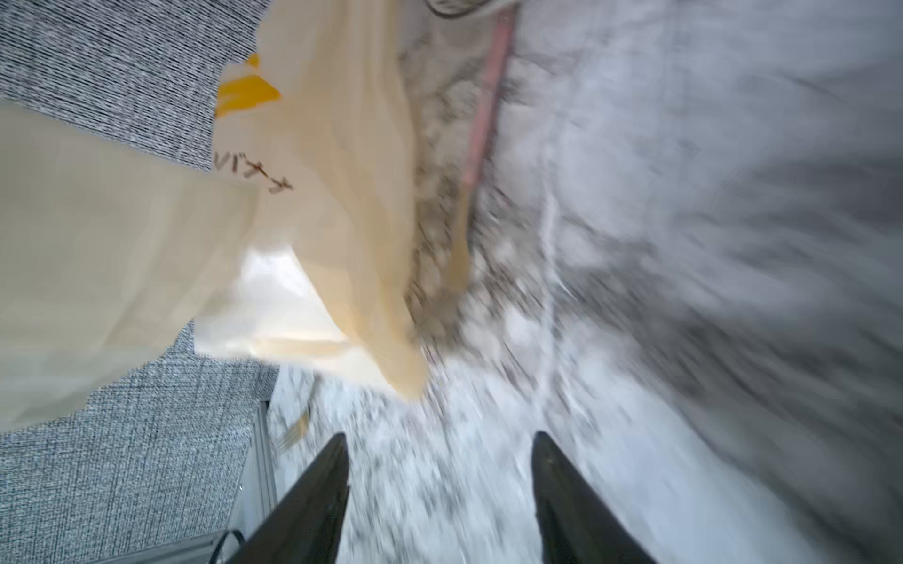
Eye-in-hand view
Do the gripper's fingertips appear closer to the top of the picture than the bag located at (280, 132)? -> No.
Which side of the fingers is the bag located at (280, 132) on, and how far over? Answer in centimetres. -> Best guess: 8.9 centimetres left.
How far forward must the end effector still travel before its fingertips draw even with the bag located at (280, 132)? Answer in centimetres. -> Roughly 12.4 centimetres ahead of the tips.
